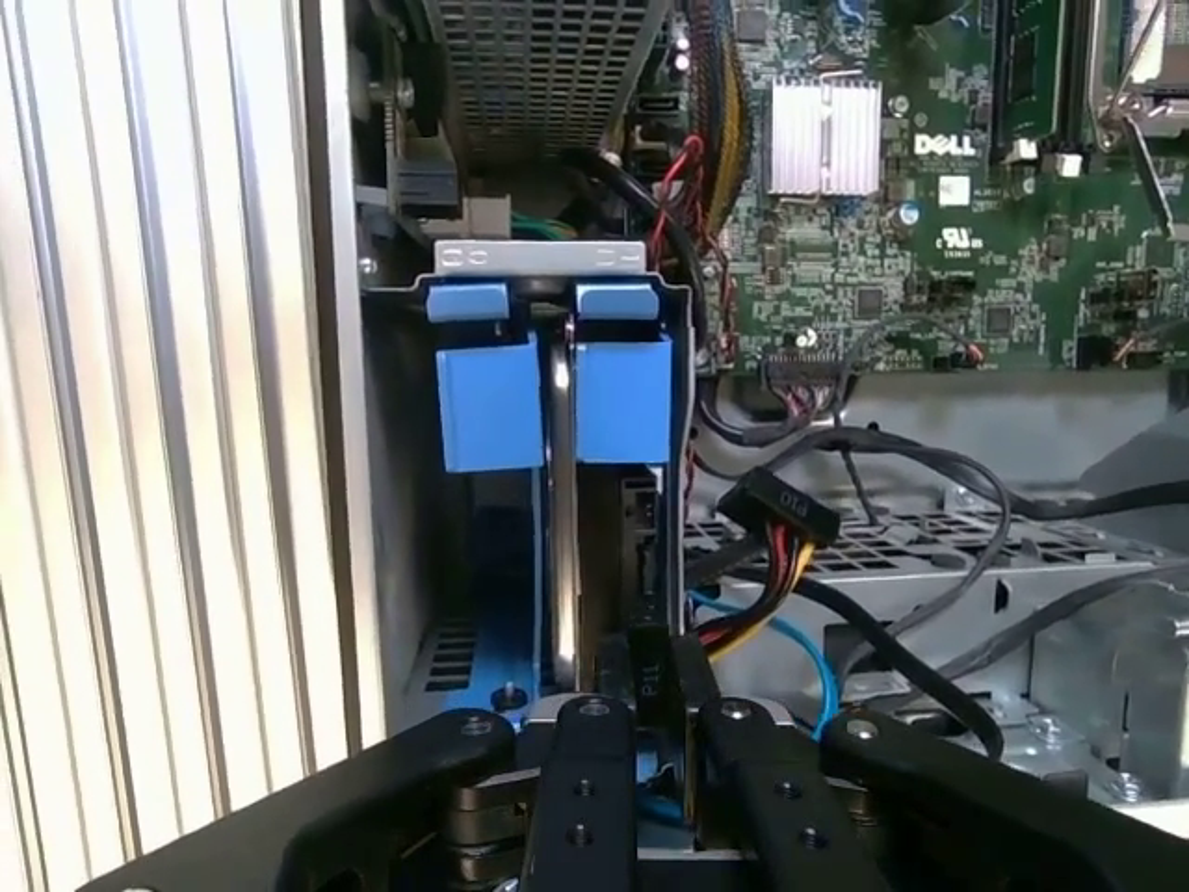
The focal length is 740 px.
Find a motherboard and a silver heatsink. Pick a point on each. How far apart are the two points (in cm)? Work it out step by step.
Motherboard: pixel (1043, 255), depth ≈ 31.1 cm
Silver heatsink: pixel (823, 153), depth ≈ 28.9 cm
Difference in the image plane ≈ 10.7 cm
Depth difference = 31.1 − 28.9 = 2.2 cm
Distance = √(difference in the image plane² + depth difference²) = √(10.7² + 2.2²) = 10.9 cm
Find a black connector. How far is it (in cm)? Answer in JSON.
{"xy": [762, 500], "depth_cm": 16.3}
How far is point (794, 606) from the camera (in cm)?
23.0
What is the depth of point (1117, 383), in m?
0.335
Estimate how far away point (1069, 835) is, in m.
0.081
